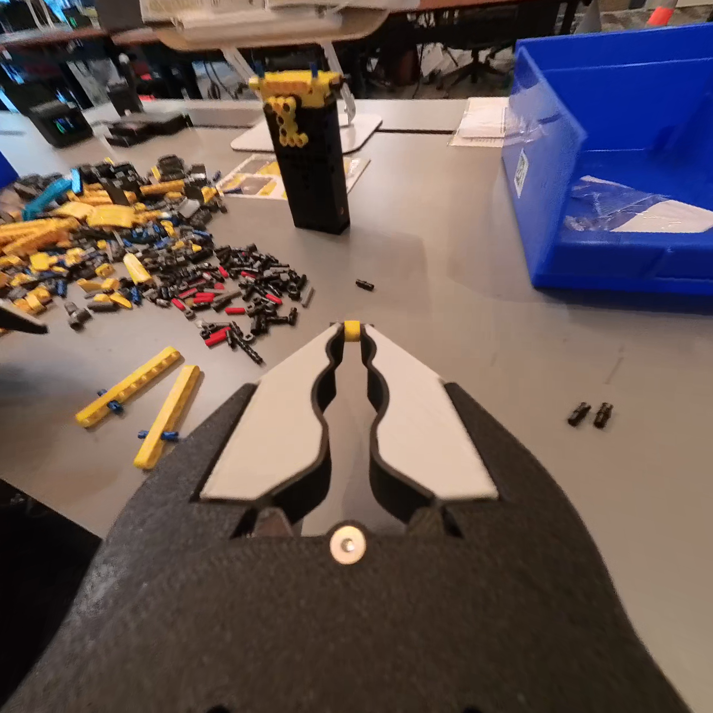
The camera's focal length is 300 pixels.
is the spot at pixel (480, 487) behind the spot at pixel (512, 346) depth-wise
Reply YES or NO.
Answer:
NO.
Where along the depth axis is the spot at pixel (207, 251), counting from the camera, in centimetres?
Answer:
29.9
dist the spot at pixel (22, 647) to the spot at pixel (512, 346), in centimetres?
Answer:
35.2
Not the pixel distance, the real one: how far is the spot at pixel (562, 129) from the spot at pixel (480, 487), in centimetres?
Answer:
22.6
Tell me how far into the scene the spot at pixel (292, 139) sits, measured from the camera. Use centimetres.
Answer:
24.4
